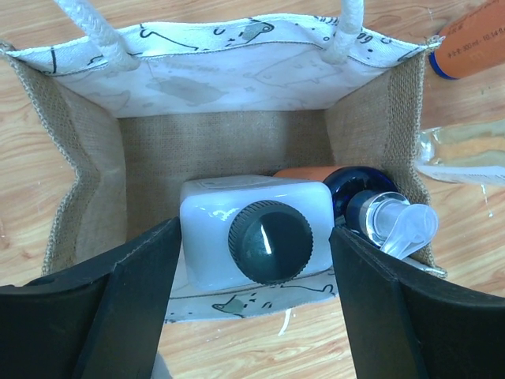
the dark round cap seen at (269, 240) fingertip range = 0.019 m.
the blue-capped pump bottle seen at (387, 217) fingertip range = 0.061 m.
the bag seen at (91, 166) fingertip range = 0.104 m.
